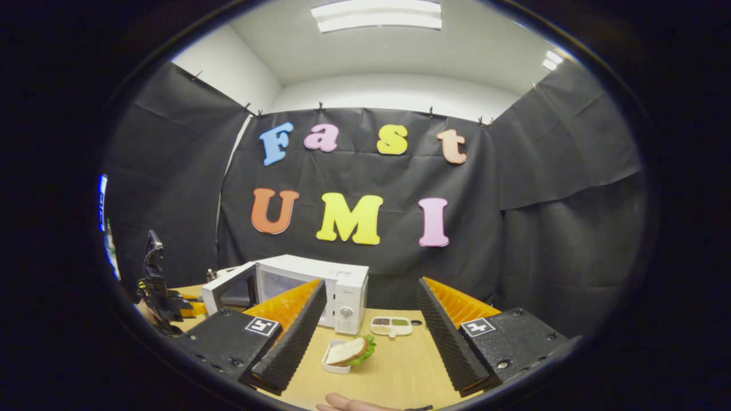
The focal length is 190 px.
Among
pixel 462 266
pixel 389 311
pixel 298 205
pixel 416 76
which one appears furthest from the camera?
pixel 416 76

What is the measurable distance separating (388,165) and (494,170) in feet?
2.30

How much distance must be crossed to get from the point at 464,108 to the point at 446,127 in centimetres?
77.4

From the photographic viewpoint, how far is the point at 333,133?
1083 mm

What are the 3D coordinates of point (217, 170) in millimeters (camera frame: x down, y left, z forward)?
(-286, 975, 848)

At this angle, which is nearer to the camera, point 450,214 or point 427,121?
point 450,214

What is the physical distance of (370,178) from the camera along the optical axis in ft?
3.40

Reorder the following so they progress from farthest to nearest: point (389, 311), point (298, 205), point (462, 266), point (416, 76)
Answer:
point (416, 76) > point (298, 205) > point (462, 266) > point (389, 311)

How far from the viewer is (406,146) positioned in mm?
1044

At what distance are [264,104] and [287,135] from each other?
121.8 centimetres

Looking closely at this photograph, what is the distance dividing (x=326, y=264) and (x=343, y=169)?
24.38 inches

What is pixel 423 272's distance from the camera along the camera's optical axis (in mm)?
890

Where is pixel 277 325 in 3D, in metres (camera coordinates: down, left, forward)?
(0.066, 0.045, 0.064)

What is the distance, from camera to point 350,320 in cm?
48.7

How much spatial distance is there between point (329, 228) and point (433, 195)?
2.046 ft

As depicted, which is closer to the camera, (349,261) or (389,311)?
(389,311)

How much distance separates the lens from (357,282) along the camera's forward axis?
0.53 m

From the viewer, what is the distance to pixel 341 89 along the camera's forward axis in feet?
5.22

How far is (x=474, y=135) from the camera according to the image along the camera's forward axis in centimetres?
101.3

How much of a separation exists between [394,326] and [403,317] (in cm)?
12.2

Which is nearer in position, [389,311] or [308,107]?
[389,311]

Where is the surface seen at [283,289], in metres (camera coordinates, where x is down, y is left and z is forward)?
(0.450, 0.421, 0.750)

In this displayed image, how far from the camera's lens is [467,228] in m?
0.91
